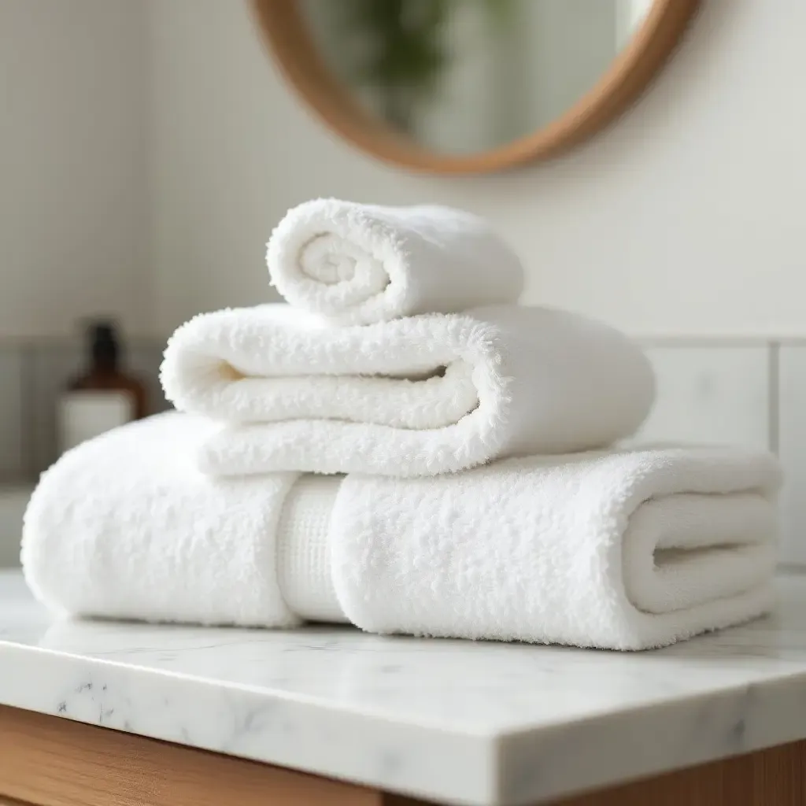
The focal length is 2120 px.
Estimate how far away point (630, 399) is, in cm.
112.5
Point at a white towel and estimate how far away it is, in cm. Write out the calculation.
Pixel: (412, 543)
Edge pixels: (28, 532), (773, 549)
Size in the image = sqrt((773 - 28)^2 + (549 - 532)^2) = 745 px
True size: about 37.0 cm
Depth = focal length * true size / size in the image = 2120 * 37.0 / 745 = 105.3 cm
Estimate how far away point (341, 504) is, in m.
1.051
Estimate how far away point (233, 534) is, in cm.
107.5
